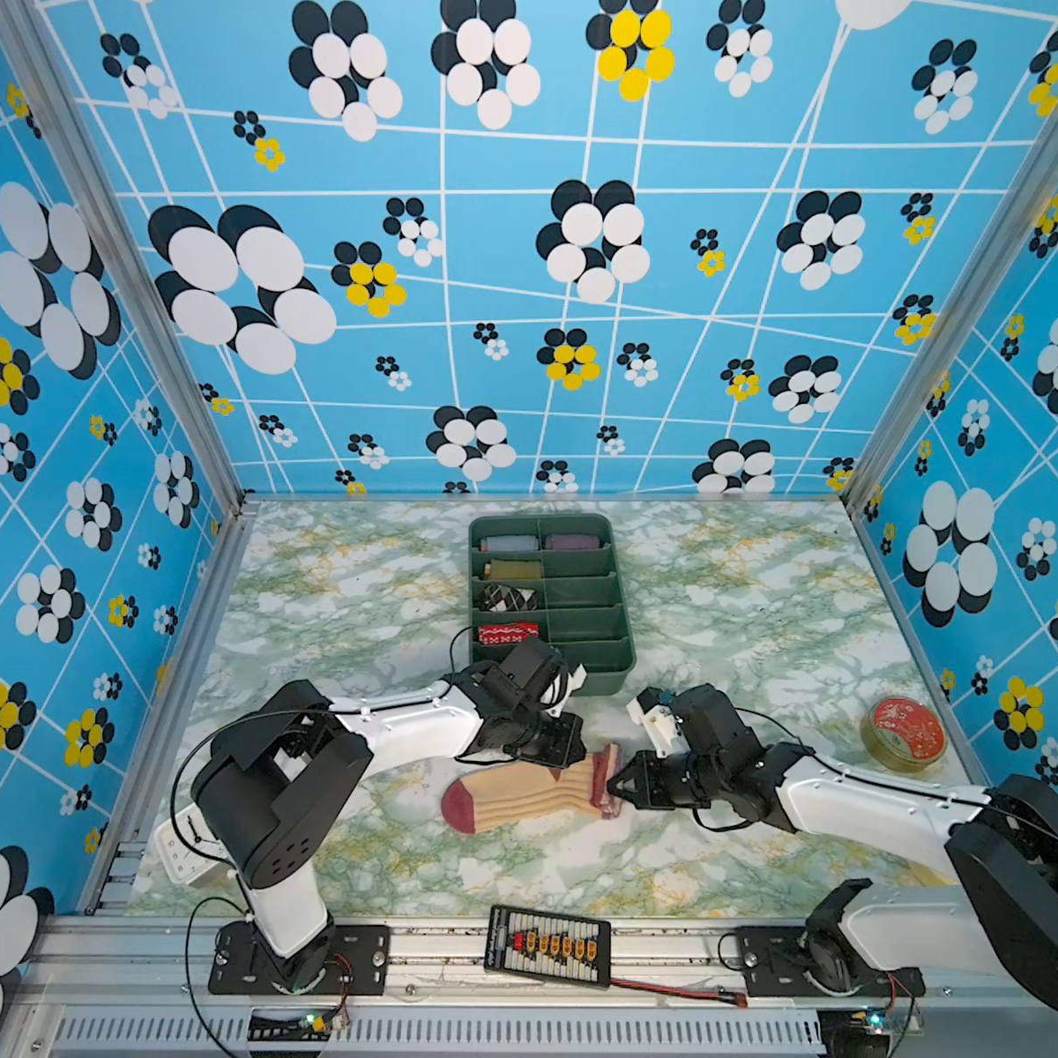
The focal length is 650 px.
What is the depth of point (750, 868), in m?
0.818
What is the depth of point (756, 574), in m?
1.112
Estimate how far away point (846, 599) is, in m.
1.082
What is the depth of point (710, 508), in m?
1.215
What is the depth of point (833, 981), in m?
0.675
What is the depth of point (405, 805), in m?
0.873
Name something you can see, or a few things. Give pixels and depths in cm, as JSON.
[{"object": "red green tape roll", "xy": [909, 728], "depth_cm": 89.5}]
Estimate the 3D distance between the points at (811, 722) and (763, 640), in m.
0.144
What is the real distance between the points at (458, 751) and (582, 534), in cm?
53.8
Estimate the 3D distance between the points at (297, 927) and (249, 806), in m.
0.226
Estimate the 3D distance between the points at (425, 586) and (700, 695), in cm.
52.2
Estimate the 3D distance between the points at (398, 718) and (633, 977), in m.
0.454
